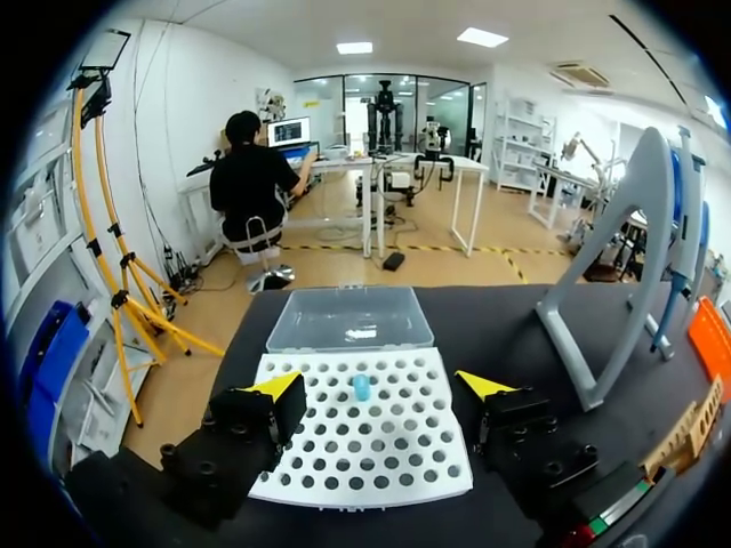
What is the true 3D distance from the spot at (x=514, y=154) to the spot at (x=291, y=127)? 385.0 cm
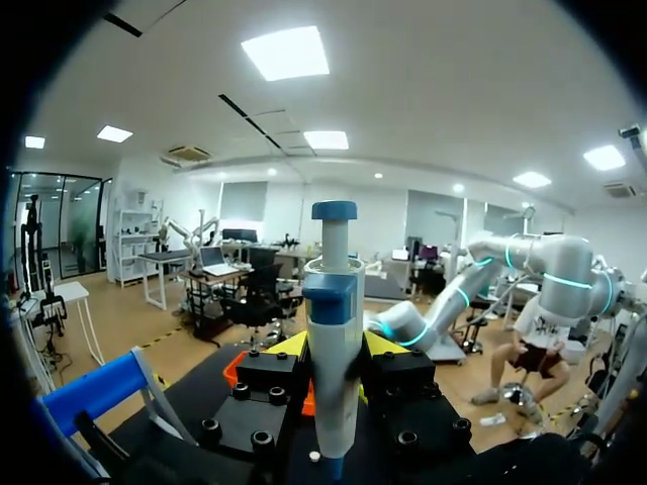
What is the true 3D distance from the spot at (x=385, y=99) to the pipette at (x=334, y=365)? 231.8 cm
